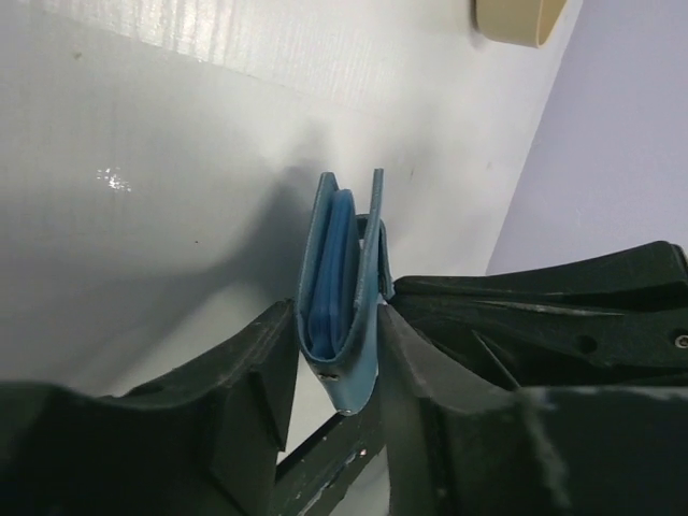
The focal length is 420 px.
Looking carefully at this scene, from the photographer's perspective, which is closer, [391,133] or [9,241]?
[9,241]

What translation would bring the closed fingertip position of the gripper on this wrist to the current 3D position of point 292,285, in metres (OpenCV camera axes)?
(-0.022, -0.005, 0.052)

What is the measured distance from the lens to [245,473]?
84 millimetres

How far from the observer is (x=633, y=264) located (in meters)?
0.18

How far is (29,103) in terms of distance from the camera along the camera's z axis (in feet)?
0.28

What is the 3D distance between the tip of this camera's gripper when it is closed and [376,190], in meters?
0.04

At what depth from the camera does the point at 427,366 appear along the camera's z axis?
88 millimetres

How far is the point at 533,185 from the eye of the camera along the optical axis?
2.441 feet

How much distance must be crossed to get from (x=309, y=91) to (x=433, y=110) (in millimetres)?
138

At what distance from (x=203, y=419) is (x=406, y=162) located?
0.23 m

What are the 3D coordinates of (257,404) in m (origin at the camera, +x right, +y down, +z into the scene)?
(-0.020, 0.032, 0.094)

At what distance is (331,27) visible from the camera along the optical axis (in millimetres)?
157

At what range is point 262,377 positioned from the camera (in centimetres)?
9.6

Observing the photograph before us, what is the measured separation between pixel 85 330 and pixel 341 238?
0.266 feet

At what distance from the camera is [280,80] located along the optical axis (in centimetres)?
14.4

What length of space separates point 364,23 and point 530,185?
2.147 ft

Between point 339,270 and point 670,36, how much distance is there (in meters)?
0.76

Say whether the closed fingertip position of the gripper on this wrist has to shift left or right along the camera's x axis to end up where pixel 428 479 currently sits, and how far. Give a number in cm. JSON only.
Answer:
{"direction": "right", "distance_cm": 1.7}

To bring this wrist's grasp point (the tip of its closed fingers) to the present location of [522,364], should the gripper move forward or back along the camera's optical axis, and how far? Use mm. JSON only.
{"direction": "forward", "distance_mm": 35}

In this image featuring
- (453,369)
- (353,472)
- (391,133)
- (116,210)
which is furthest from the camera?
(353,472)

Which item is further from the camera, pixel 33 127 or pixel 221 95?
pixel 221 95

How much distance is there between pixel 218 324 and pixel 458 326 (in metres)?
0.10

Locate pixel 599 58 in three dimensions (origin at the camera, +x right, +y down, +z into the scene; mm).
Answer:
(401, -326, 665)

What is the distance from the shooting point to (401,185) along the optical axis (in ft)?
0.90

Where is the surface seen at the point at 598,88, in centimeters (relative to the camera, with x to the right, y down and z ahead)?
(40.3, -28.0, 67.2)

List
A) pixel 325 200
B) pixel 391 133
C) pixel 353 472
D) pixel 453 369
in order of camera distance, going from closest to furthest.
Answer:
pixel 453 369 < pixel 325 200 < pixel 391 133 < pixel 353 472

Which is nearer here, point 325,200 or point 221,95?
point 221,95
